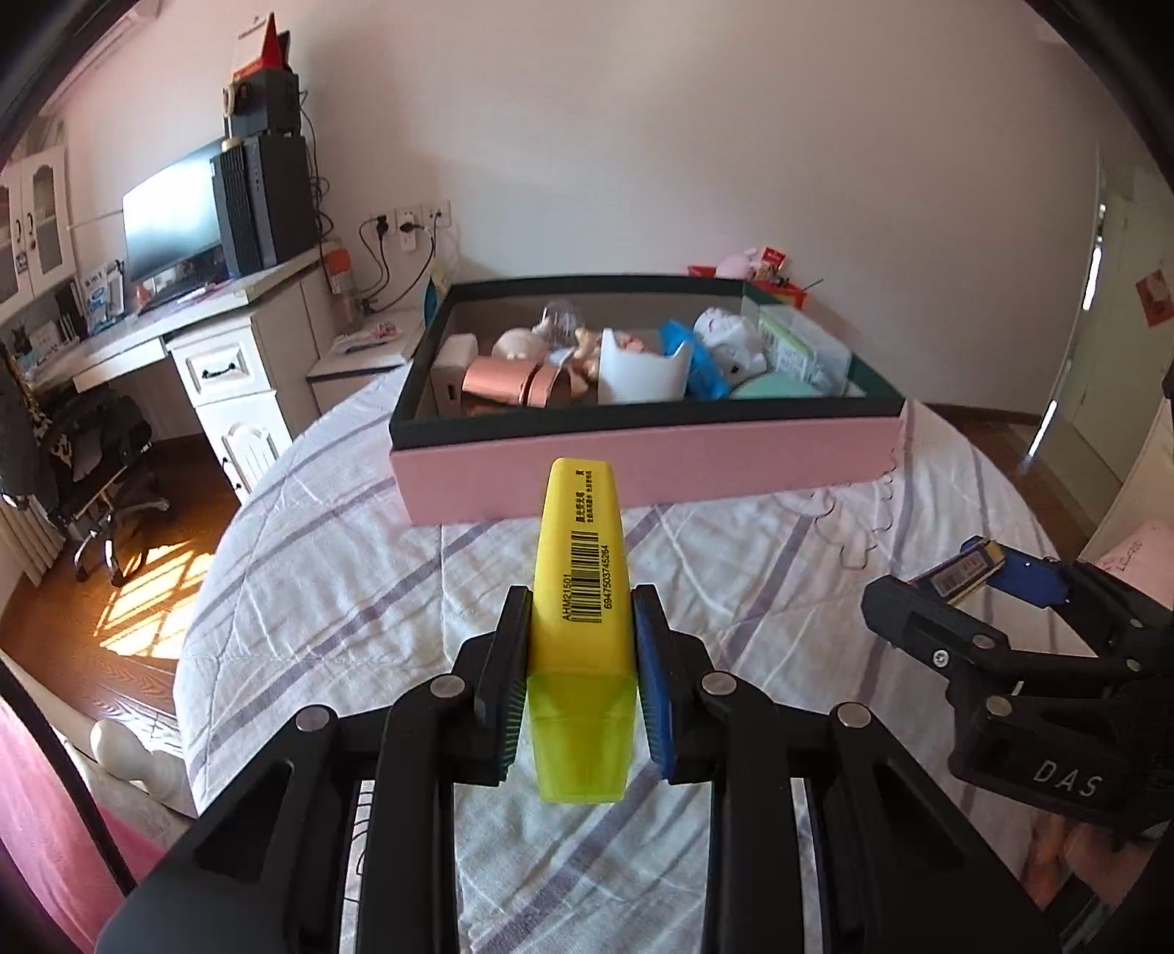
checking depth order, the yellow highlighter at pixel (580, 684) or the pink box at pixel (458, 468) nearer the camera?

yellow highlighter

